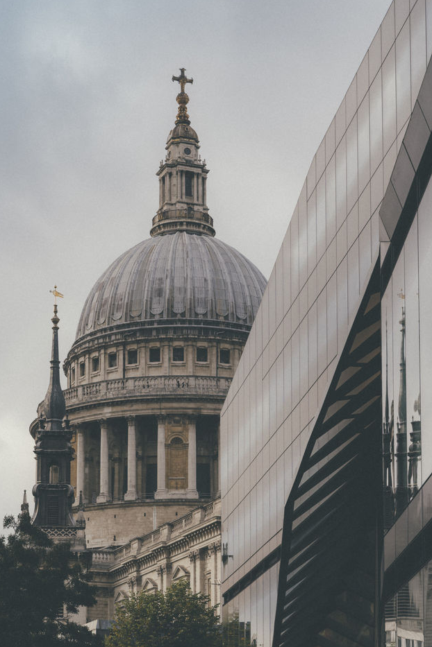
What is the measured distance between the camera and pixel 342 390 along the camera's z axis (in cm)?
4285

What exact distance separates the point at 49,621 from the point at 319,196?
3757 cm

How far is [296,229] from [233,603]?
22949 millimetres

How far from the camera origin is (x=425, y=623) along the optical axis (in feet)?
89.0

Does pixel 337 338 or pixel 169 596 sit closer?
pixel 337 338

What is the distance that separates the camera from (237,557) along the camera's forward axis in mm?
63780

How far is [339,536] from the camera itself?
49.2 m

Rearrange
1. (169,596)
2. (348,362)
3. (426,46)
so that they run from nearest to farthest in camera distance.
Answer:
(426,46) < (348,362) < (169,596)

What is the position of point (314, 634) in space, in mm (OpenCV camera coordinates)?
(3838, 12179, 54253)

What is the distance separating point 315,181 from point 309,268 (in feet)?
9.79

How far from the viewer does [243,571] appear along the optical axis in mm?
62062

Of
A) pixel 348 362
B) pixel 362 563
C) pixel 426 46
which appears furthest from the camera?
pixel 362 563

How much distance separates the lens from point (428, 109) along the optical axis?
28.7m

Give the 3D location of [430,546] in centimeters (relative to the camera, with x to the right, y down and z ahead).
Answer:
(423, 439, 2735)

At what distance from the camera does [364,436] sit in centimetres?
4404

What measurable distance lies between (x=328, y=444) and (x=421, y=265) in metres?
17.8

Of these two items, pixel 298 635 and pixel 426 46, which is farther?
pixel 298 635

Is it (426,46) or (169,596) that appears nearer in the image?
(426,46)

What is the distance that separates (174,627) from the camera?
7187 cm

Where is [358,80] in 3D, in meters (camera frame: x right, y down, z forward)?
(4.00, -6.85, 39.13)

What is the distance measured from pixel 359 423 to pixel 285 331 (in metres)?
8.46

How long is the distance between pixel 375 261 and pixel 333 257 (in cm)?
613

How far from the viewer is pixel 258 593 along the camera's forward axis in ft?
190
